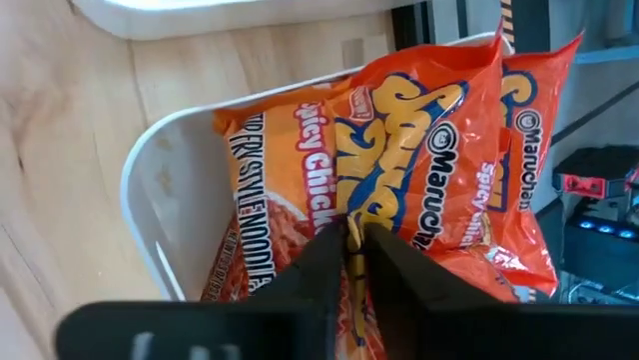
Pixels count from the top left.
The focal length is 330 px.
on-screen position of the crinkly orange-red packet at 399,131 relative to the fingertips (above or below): Above
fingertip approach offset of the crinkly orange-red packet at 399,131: 0.5 inches
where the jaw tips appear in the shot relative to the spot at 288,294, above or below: Above
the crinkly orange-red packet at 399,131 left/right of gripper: Right
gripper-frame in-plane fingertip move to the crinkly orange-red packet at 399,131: Right 0.6 inches, up 1.3 inches
